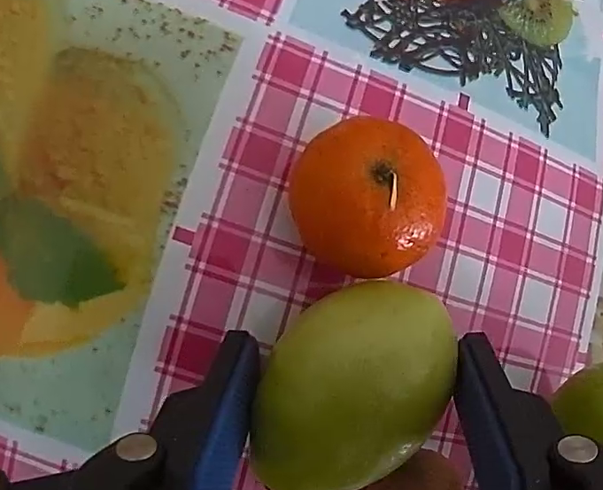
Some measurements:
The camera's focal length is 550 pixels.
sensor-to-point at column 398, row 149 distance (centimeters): 12
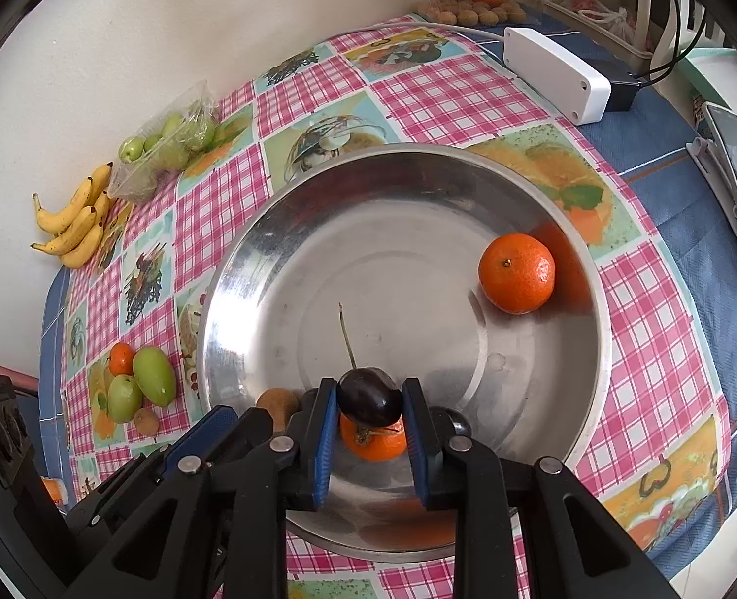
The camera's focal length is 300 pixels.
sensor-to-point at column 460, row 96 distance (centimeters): 21
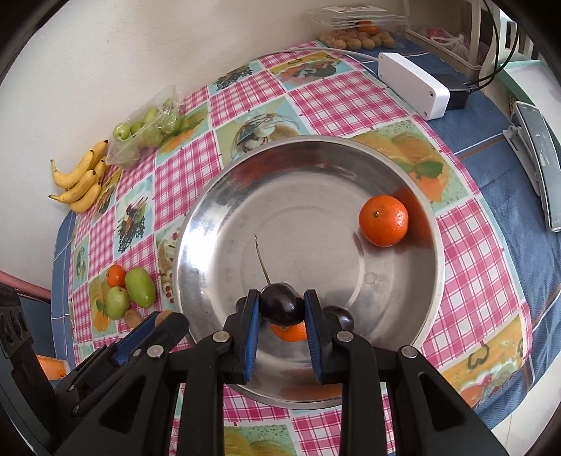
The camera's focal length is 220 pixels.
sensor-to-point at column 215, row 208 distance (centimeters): 21
